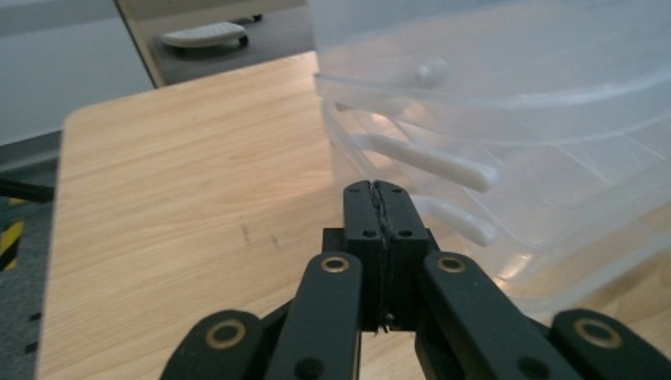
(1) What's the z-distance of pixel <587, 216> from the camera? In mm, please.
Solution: Approx. 287 mm.
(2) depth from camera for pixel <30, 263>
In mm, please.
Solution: Approx. 958 mm.
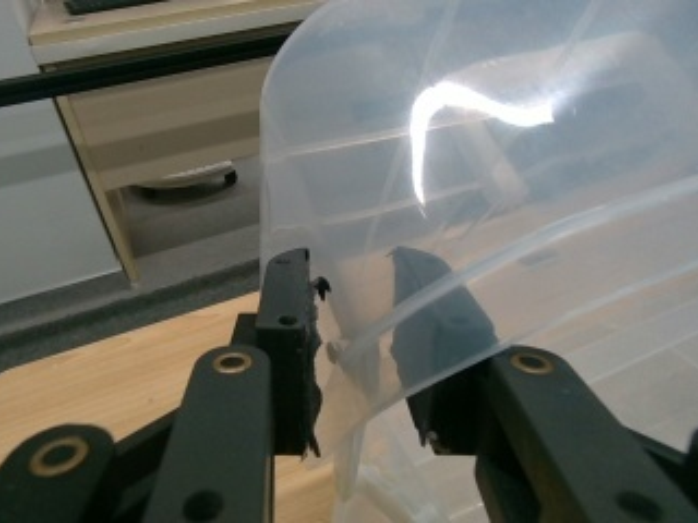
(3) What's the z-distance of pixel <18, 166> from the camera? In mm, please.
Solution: Approx. 1101 mm.
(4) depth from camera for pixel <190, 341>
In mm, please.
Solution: Approx. 427 mm.
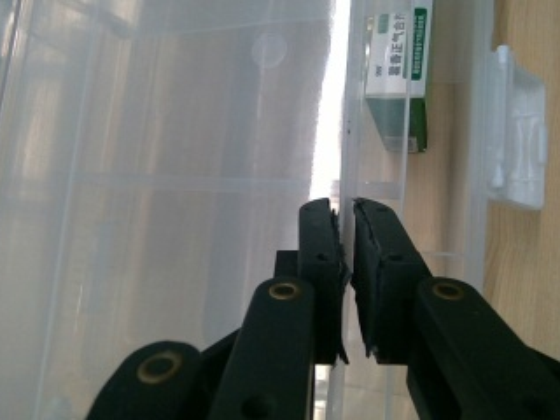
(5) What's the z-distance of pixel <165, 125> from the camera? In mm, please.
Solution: Approx. 231 mm.
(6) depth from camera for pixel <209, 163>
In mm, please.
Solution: Approx. 220 mm.
